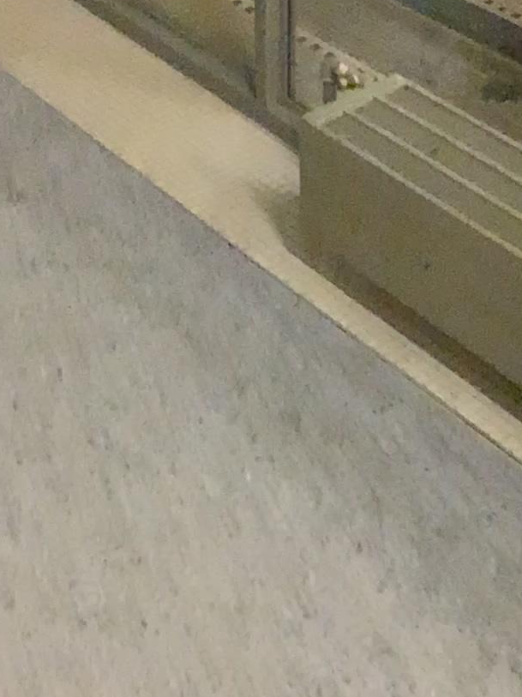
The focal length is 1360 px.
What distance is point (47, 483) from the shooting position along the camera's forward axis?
6.00ft

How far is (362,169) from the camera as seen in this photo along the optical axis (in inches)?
75.6

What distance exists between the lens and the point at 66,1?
9.53 feet

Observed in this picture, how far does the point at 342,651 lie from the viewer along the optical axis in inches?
63.8

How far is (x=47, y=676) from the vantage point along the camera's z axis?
160cm

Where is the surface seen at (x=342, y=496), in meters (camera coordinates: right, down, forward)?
(0.11, 0.20, 1.80)

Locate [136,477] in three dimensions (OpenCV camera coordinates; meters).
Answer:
(-0.16, 0.17, 1.83)

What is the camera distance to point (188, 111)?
2.57 meters

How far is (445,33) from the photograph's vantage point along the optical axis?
271 centimetres

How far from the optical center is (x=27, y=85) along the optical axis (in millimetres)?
2635

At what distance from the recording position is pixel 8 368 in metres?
2.00

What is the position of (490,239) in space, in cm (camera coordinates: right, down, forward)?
(30, -14, 176)
